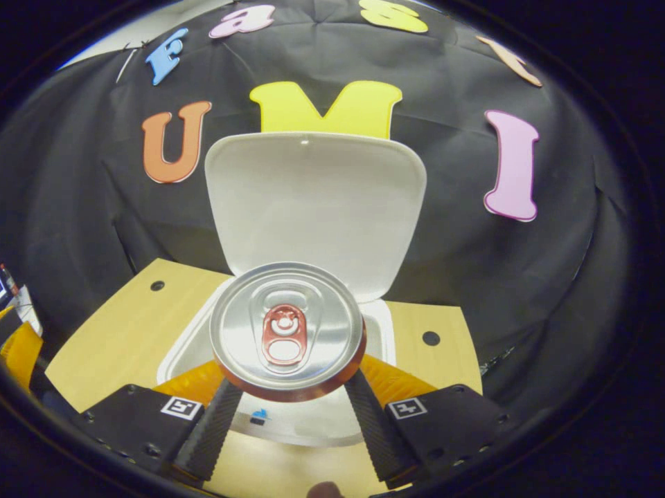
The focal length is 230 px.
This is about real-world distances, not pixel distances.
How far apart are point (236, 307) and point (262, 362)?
30mm

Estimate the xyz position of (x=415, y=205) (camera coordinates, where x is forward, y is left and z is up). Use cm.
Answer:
(17.6, -7.2, 4.2)

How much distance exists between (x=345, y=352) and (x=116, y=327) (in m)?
0.681

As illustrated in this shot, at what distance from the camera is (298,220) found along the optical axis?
19.7 cm

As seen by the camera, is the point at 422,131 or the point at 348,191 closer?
the point at 348,191

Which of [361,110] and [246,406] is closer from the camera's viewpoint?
[246,406]

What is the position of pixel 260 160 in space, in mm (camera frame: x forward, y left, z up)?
(160, 56, 83)

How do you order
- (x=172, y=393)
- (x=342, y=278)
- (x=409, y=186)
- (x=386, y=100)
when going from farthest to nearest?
1. (x=386, y=100)
2. (x=342, y=278)
3. (x=409, y=186)
4. (x=172, y=393)

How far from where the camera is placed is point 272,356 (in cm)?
7.5

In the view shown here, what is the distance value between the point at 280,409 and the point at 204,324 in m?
0.264

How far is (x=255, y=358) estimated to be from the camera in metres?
0.075

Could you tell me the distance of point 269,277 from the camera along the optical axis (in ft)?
0.313

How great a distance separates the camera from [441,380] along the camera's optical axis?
15.18 inches

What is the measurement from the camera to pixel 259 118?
422 mm

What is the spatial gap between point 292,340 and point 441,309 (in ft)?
2.185

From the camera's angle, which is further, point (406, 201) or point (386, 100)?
point (386, 100)

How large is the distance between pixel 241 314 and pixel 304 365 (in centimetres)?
3.7

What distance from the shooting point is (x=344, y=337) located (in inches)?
3.34

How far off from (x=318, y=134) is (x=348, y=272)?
0.155 m

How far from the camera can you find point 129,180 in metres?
0.509

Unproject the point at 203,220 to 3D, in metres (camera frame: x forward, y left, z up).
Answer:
(0.563, 0.375, 0.099)

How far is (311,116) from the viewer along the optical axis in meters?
0.407

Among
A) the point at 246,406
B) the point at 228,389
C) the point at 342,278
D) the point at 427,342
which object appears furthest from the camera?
the point at 427,342
